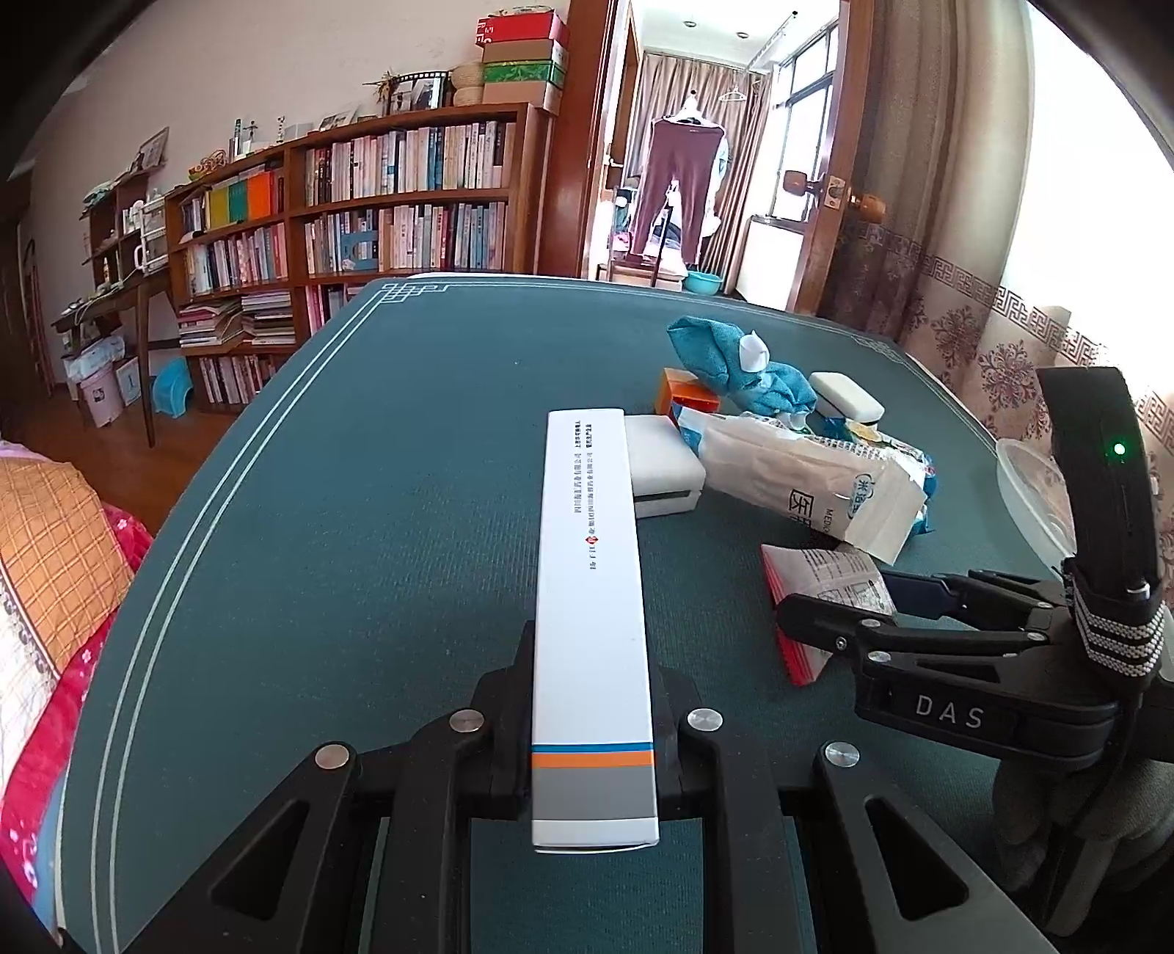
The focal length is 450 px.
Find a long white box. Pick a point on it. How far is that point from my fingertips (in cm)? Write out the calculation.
Where the fingertips would meet: at (590, 634), depth ~ 13.1 cm
Long white box: at (593, 776), depth ~ 6.6 cm
Ahead = object depth - fingertip depth = 6.6 - 13.1 = -6.5 cm
Right of the fingertips ~ 0.1 cm
Down from the fingertips ~ 0.8 cm
Distance = sqrt(ahead**2 + right**2 + down**2) = sqrt((-6.5)**2 + 0.1**2 + 0.8**2) = 6.5 cm
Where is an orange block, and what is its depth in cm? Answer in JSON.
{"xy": [679, 385], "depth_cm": 26.7}
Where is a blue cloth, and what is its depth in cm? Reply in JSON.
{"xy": [706, 346], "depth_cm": 24.3}
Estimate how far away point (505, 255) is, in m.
1.052
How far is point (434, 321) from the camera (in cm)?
38.4
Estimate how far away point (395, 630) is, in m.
0.164
